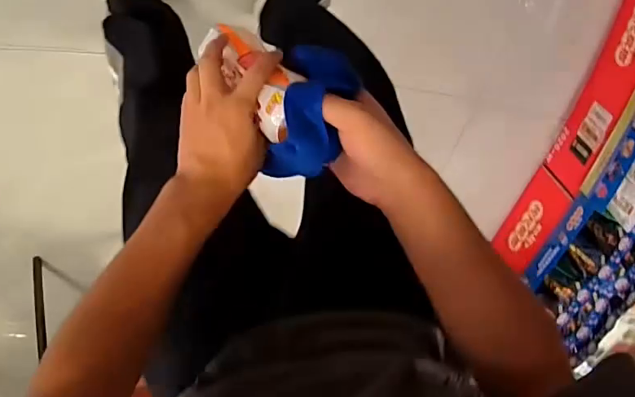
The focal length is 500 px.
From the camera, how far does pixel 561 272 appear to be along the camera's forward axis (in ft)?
5.92

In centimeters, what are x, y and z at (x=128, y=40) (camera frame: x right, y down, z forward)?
(-35.1, -30.4, 87.0)

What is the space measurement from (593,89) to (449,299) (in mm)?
1666

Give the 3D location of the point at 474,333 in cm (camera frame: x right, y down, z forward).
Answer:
(14.2, 11.7, 41.6)

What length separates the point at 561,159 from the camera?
1769mm

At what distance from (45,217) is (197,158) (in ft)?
3.47

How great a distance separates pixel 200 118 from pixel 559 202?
1.68m

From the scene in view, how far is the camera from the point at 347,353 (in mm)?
434

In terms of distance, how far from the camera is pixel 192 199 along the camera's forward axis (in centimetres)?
43.0

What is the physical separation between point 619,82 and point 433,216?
1.56 metres

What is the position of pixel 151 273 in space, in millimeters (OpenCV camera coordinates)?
(-127, 59, 369)

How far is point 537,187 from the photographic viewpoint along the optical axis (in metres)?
1.90

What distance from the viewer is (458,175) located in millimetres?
1835

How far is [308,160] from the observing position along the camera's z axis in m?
0.43

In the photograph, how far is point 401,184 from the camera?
16.60 inches

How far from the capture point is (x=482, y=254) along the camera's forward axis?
410 mm
